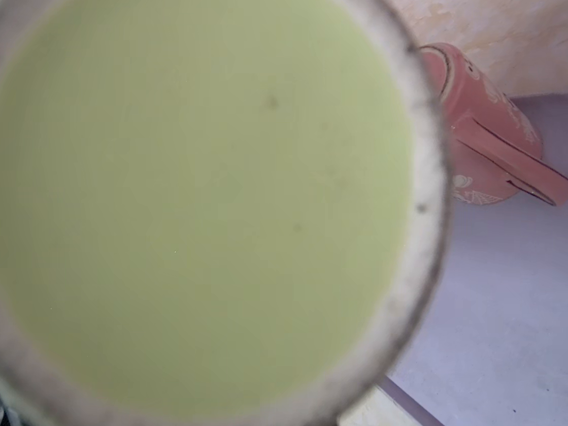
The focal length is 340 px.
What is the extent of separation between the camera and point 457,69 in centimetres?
23.7

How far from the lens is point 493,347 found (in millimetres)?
279

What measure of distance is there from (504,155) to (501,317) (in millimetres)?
117

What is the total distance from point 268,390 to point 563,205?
291 millimetres

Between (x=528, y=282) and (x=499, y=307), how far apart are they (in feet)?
0.090

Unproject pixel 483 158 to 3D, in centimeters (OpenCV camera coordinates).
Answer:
(14.5, -3.9, 25.5)

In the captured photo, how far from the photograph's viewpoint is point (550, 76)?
30.4cm

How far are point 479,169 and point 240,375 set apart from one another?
26.0 centimetres

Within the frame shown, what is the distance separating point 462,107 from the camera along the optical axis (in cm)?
23.5

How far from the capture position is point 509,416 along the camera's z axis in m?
0.260

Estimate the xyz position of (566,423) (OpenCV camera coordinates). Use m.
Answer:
(0.173, 0.118, 0.237)

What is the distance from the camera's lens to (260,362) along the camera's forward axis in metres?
0.067

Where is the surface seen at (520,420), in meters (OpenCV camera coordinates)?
(0.157, 0.127, 0.255)

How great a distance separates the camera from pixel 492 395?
272mm

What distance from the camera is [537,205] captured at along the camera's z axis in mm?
279

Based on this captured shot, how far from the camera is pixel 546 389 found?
0.248 m
